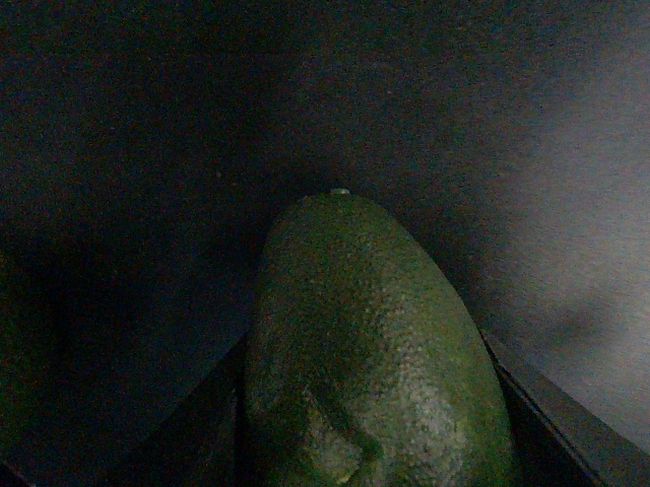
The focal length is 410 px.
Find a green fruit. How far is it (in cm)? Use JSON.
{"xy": [371, 385], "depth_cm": 6.2}
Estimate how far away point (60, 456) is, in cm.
16.4
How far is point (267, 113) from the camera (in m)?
0.118
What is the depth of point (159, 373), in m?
0.145
